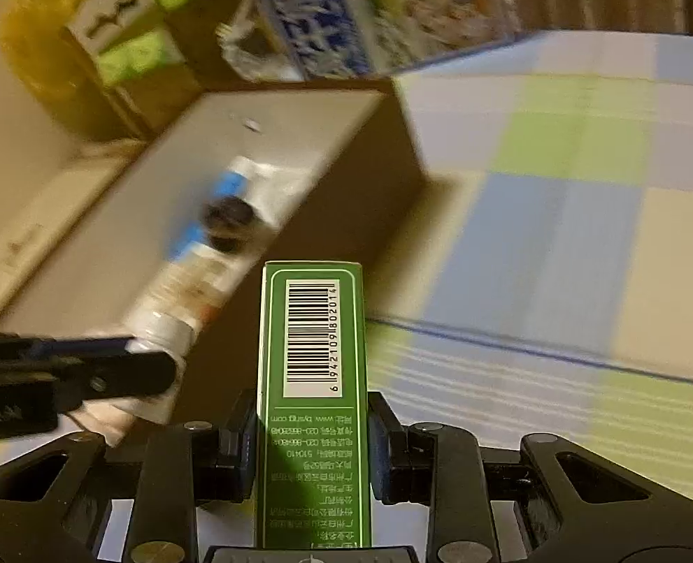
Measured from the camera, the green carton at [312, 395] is 0.124m away.
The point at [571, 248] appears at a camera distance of 0.376m.
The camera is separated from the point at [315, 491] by 0.112m.
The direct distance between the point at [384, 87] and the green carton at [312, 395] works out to 0.337m.
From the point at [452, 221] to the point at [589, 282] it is 0.133m.
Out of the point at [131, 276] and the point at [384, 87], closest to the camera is the point at [384, 87].
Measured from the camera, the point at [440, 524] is 0.066m away.
